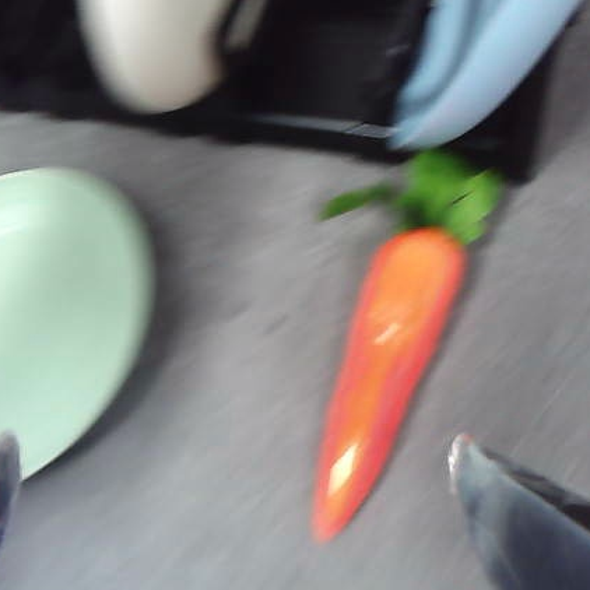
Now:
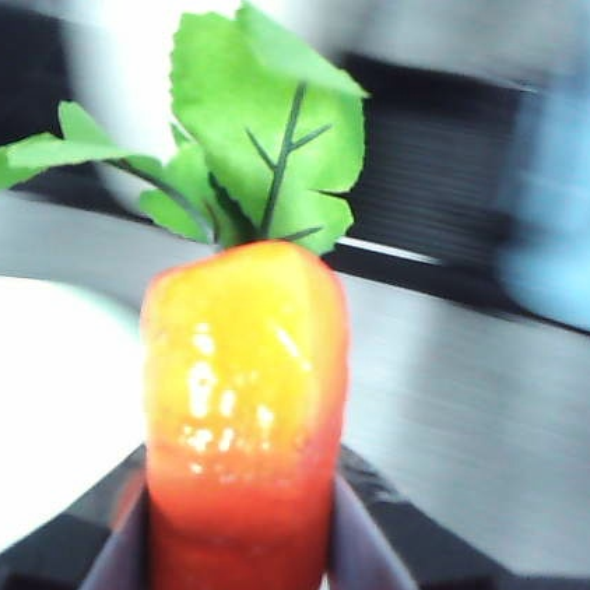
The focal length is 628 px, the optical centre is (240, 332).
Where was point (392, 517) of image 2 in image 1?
on the gripper
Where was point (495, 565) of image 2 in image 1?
on the gripper
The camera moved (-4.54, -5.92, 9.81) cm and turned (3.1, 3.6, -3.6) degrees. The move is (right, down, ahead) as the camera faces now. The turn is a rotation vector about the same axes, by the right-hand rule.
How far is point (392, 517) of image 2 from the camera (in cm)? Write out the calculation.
Match in image 1: it moves with the camera, so can't triangulate
Depth ≈ 9.7 cm
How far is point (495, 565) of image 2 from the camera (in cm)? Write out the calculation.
Match in image 1: it moves with the camera, so can't triangulate
Depth ≈ 8.6 cm
